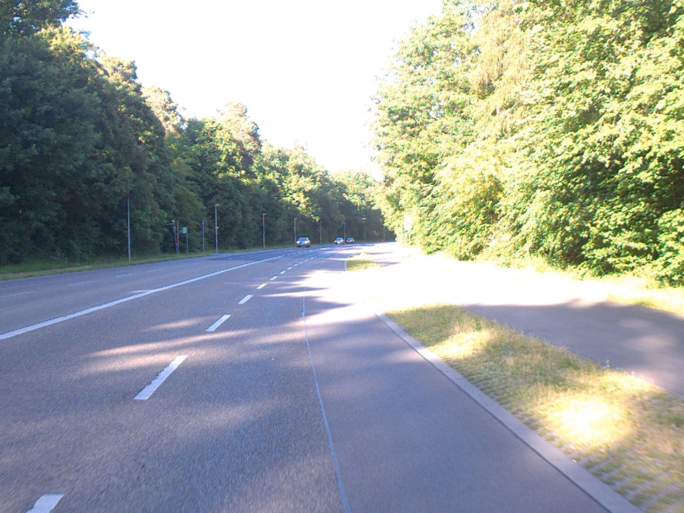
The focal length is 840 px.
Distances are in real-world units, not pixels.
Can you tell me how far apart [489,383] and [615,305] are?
424 inches

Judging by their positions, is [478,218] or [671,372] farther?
[478,218]

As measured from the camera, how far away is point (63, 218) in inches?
2006

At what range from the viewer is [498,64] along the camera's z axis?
49902 mm

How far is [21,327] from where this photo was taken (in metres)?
13.9

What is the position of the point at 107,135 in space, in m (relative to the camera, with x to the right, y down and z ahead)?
(-14.80, -7.28, 51.98)

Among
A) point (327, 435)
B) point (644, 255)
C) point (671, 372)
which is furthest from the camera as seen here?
point (644, 255)

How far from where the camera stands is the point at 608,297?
68.3 ft

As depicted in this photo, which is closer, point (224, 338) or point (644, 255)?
point (224, 338)

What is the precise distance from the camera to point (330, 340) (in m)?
12.7

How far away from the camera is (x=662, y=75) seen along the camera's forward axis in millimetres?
21489

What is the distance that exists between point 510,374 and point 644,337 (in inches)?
169

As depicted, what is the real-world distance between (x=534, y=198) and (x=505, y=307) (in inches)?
572

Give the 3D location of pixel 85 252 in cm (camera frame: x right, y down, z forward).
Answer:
(-1754, -22, 5633)

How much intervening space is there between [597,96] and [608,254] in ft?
17.9

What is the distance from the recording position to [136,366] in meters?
9.84

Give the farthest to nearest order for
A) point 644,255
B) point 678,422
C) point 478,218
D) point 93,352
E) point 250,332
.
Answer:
point 478,218 → point 644,255 → point 250,332 → point 93,352 → point 678,422

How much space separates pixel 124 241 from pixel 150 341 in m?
52.7

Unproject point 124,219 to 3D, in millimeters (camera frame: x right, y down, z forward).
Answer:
(-16036, -2606, 60790)

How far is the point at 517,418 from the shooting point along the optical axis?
7.51 metres

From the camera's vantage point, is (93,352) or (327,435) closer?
(327,435)

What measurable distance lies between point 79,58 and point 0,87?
66.0ft

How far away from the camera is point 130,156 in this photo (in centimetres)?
5498
